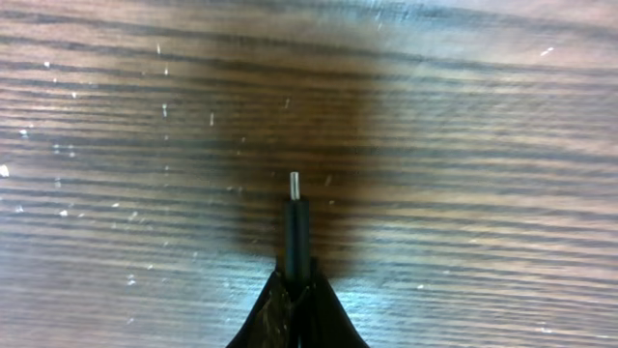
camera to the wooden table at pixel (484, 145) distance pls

8.4 centimetres

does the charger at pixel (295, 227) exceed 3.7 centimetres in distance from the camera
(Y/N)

Y

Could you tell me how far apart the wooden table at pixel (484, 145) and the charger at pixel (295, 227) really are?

5.6 centimetres

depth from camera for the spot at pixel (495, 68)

7.8 centimetres

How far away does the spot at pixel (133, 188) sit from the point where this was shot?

9.1 centimetres

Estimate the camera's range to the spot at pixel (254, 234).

9.5 centimetres

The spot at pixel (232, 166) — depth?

8.8 centimetres

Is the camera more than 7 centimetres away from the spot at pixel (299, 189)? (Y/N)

Y

